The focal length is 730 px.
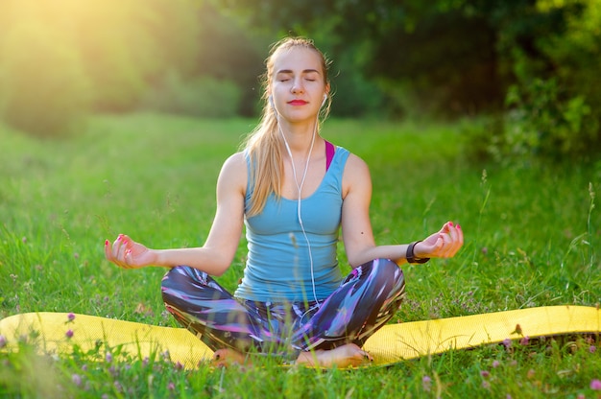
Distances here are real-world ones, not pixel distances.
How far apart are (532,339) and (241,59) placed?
31.1 meters

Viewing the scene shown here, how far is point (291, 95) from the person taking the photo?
3037 mm

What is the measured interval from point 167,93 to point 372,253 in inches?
1082

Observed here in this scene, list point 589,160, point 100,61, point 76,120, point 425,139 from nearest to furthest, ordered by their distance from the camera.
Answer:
point 589,160
point 425,139
point 76,120
point 100,61

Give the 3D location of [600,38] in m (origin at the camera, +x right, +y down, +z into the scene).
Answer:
(4.47, -2.40, 10.86)

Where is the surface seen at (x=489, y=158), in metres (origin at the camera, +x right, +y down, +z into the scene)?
(2.30, -0.50, 8.88)

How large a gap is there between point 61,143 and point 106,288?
1152 cm

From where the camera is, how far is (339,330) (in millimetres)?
2719

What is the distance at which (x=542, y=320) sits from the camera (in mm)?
2908

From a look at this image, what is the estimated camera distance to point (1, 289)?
3531mm

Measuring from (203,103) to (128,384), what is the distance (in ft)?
90.2

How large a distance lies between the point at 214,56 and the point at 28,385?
3185 cm

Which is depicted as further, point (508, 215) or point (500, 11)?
point (500, 11)

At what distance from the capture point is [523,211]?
18.1ft

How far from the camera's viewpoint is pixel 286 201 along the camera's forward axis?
308 cm

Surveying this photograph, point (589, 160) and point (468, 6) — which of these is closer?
point (589, 160)

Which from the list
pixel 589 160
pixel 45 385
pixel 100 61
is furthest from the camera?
pixel 100 61

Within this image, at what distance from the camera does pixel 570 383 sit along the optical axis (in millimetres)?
2377

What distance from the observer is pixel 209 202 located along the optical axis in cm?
705

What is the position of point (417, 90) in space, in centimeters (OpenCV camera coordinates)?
(352, -329, 2200)

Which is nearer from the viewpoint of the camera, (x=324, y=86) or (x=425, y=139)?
(x=324, y=86)

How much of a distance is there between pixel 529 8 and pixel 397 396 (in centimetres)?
834

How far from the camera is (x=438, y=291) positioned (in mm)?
3496
